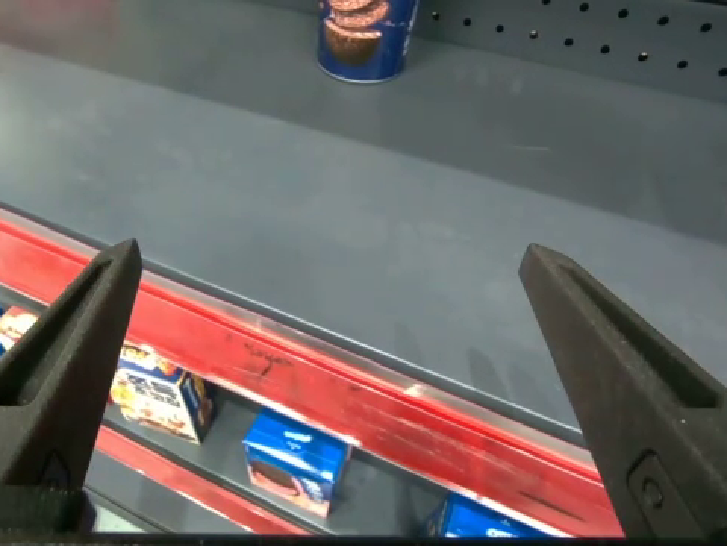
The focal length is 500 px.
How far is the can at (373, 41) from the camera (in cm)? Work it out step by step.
True span ~ 6.7 cm
Opposite edges: (320, 41), (408, 41)
Apparent span = 408 - 320 = 88 px
Distance = focal length * true span / apparent span = 500 * 6.7 / 88 = 38.1 cm
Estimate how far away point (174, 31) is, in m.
0.444
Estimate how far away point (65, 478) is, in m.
0.080
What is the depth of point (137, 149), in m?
0.341
